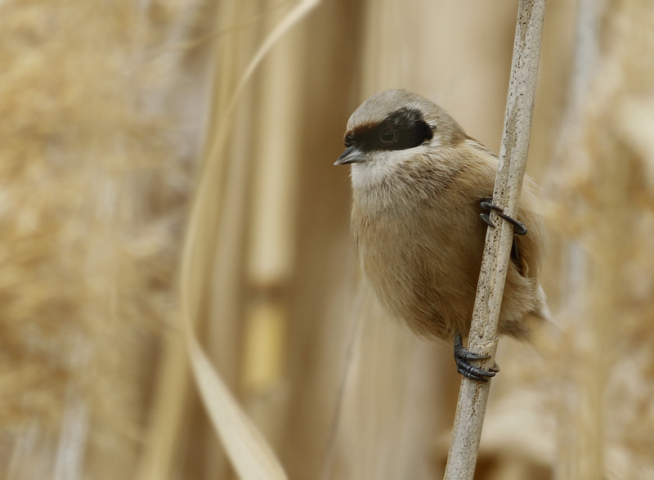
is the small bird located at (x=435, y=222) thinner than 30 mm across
No.
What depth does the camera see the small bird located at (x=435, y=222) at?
Somewhere near 0.243 m.
